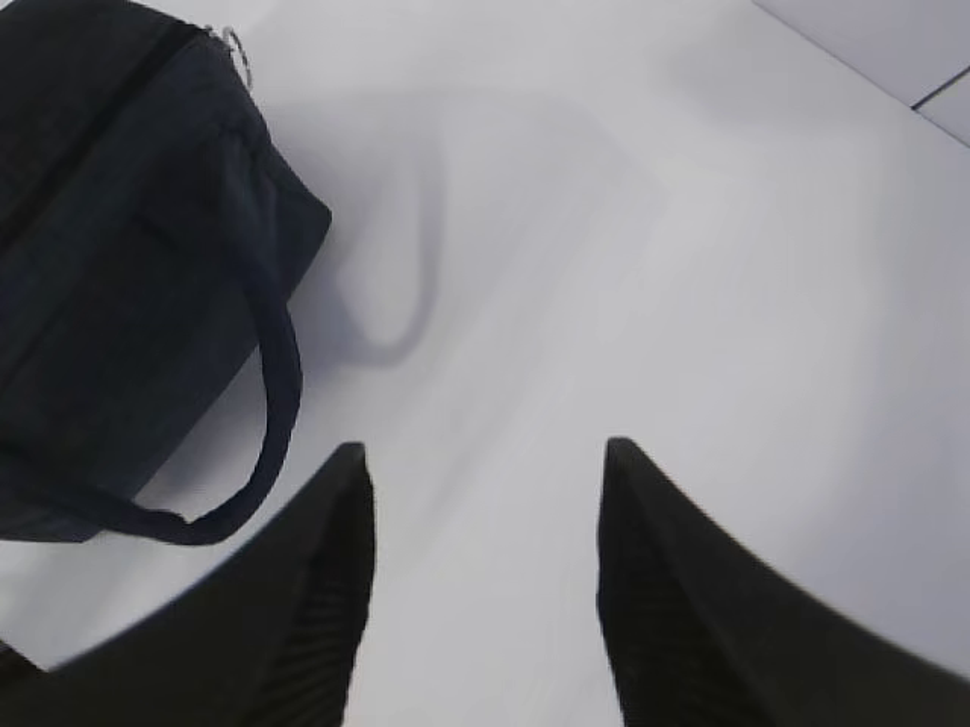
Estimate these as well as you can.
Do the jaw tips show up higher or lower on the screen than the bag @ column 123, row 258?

The jaw tips are lower in the photo.

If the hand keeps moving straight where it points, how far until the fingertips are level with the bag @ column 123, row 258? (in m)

Looks like 0.174 meters.

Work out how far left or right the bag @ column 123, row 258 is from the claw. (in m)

About 0.132 meters to the left, I think.

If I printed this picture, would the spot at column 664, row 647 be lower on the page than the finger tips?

Yes.

